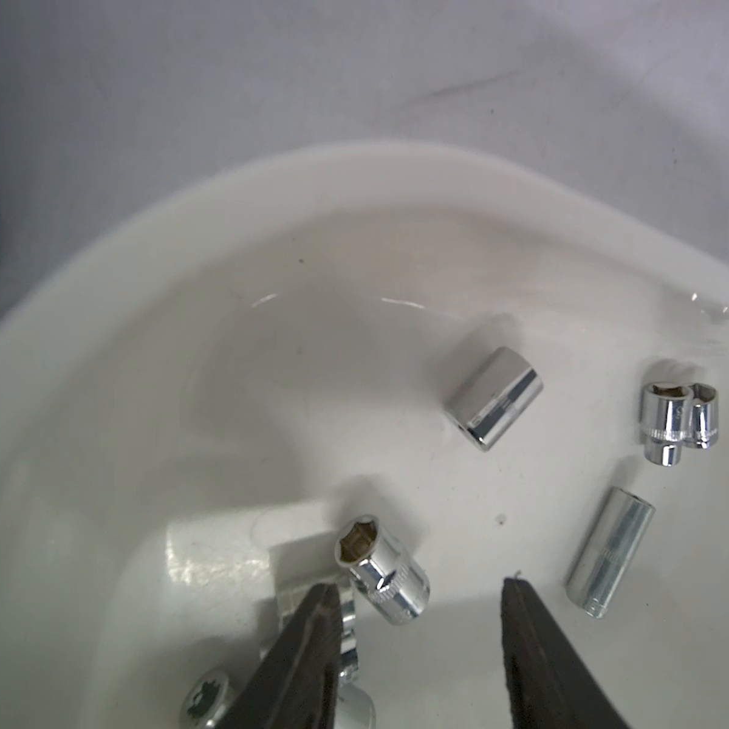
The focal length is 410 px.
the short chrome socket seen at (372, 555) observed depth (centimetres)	11
